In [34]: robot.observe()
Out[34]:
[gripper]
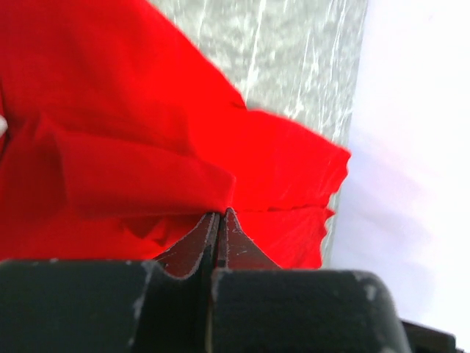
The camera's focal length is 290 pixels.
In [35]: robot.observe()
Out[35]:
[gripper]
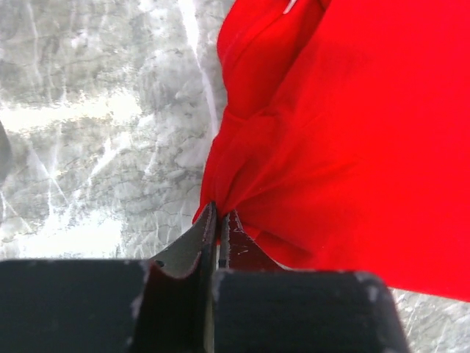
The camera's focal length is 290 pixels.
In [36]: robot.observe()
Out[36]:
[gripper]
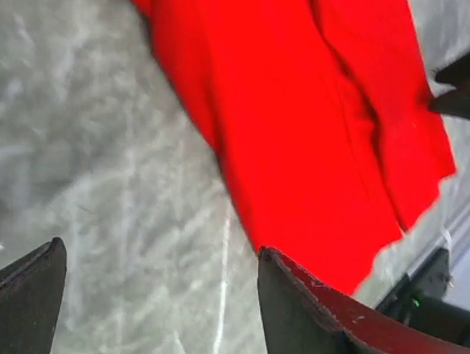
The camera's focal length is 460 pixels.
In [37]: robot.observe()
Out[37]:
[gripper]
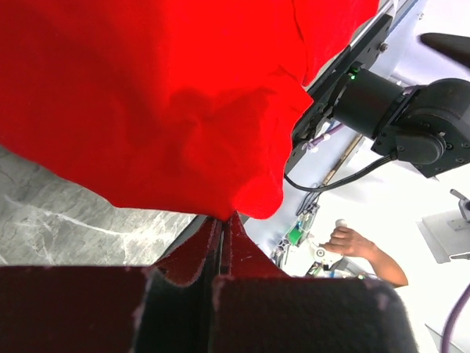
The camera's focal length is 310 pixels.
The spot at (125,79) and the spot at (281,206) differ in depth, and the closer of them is the spot at (125,79).
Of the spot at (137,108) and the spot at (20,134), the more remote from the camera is the spot at (137,108).
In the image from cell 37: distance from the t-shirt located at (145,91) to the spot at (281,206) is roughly 419 millimeters
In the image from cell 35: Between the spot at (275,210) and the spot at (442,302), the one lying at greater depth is the spot at (442,302).
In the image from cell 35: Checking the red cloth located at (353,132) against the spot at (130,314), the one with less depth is the spot at (130,314).
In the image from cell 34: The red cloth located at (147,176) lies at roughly 174 millimeters from the camera.
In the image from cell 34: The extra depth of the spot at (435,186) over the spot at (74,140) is 398 millimeters.
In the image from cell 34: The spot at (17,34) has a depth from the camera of 131 millimeters.
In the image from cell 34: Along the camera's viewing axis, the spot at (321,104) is 448 millimeters out.
